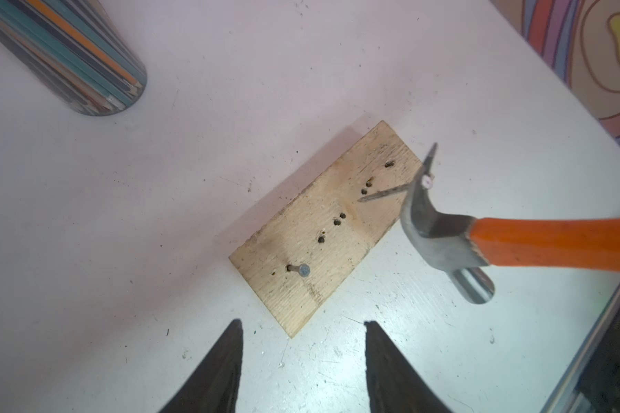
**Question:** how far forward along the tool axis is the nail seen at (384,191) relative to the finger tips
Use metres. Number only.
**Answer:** 0.142

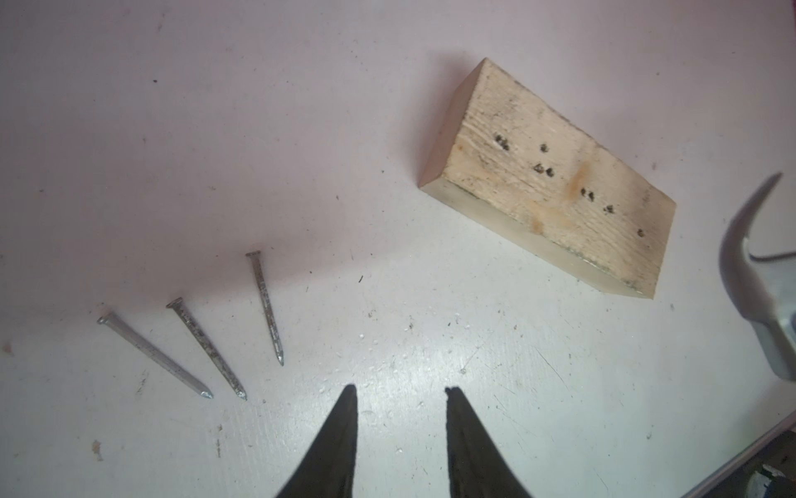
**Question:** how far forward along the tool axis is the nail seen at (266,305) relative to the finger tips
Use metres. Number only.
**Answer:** 0.072

